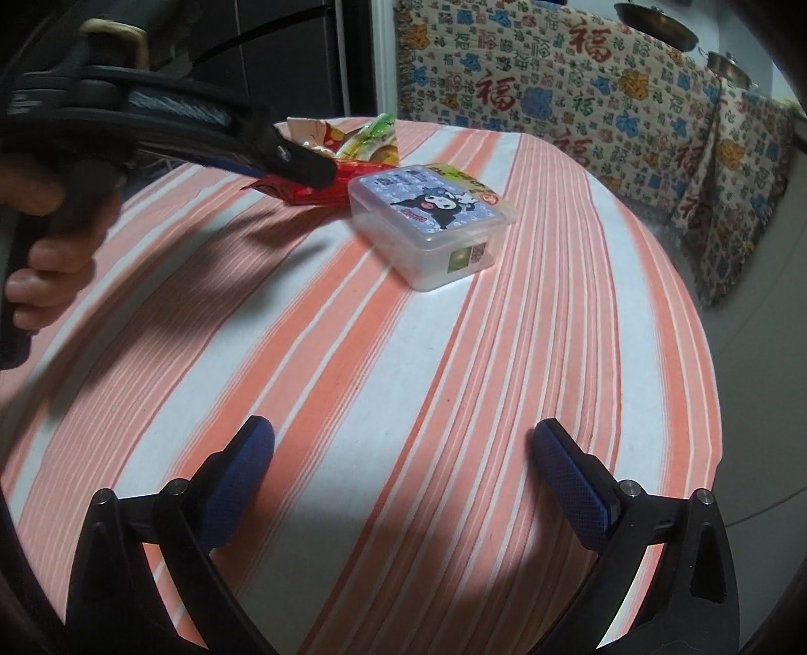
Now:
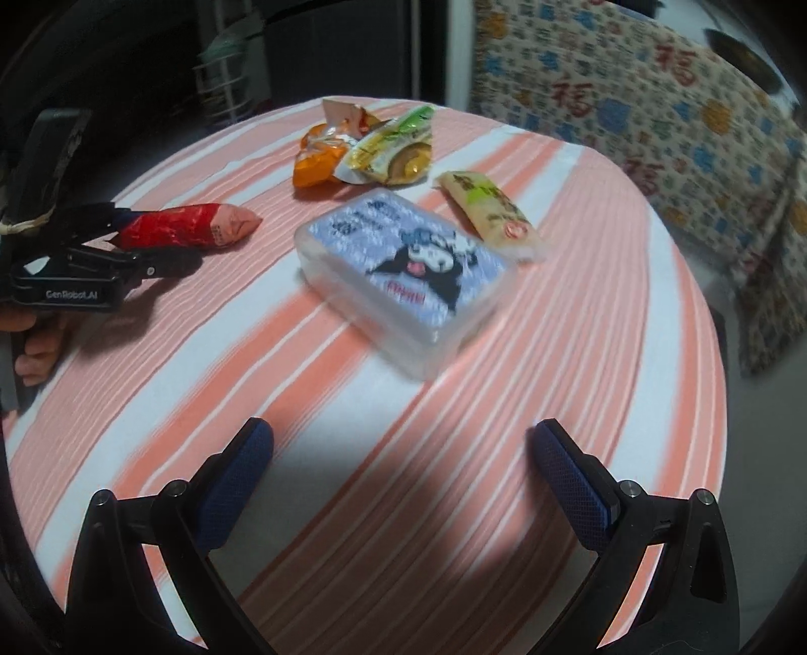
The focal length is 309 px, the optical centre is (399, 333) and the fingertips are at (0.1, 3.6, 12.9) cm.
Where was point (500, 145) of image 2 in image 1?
[448, 143]
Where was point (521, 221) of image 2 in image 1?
[490, 193]
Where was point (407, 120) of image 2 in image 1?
[376, 126]
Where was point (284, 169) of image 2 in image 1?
[255, 190]
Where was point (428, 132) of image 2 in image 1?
[394, 136]
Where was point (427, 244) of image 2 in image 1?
[440, 195]
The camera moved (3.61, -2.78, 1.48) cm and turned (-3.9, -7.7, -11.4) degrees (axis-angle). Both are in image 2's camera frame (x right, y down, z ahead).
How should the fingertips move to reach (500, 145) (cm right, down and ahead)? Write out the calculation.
Same point in image 1: (448, 143)
Lens distortion: noticeable, but triangulation still works here
Corrected for the turn = (448, 143) rotated by (3.9, 7.7, 11.4) degrees = (538, 123)
Disparity in x = 538 - 500 = 38 px
Pixels from centre = 538 - 399 = 139 px
Depth = (focal length * move right - pixels from centre * move ahead) / disparity = (309 * 3.61 - 139 * 1.48) / 38 = (1115.49 - 205.72) / 38 = 909.77 / 38 = 23.9 cm
Right of the camera ≈ 9.4 cm
Down from the camera ≈ -17.6 cm
Offset = (right, down, depth) - fingertips = (9.4, -17.6, 23.9) - (0.1, 3.6, 12.9) = (9.3, -21.2, 11.0) cm
Is that point where the fingertips would close? no
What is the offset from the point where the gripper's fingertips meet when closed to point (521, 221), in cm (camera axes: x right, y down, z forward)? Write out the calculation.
Same point in image 1: (490, 193)
Lens distortion: too large to triangulate
Depth ≈ 14.7 cm
Right of the camera ≈ 6.4 cm
Down from the camera ≈ -5.9 cm
Offset = (right, down, depth) - fingertips = (6.4, -5.9, 14.7) - (0.1, 3.6, 12.9) = (6.3, -9.5, 1.8) cm
Is that point where the fingertips would close? no
